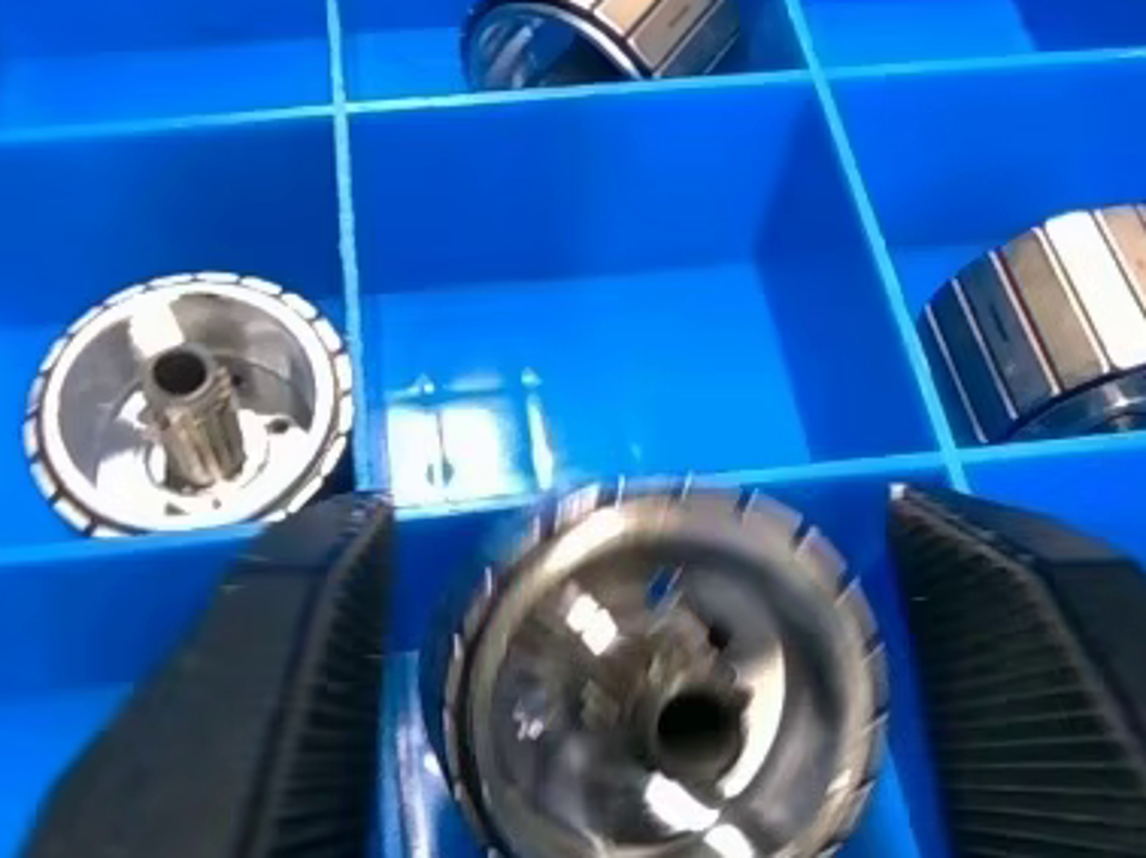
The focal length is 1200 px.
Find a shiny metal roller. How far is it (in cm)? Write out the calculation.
Position in the image: (653, 686)
Edges: (428, 713), (883, 713)
Size in pixels = 883 - 428 = 455 px
Actual size ≈ 3.4 cm
Distance from the camera = focal length · actual size / size in pixels = 1200 · 3.4 / 455 = 9.0 cm
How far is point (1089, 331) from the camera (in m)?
0.130
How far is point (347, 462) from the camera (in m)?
0.123
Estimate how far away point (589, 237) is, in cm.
15.7
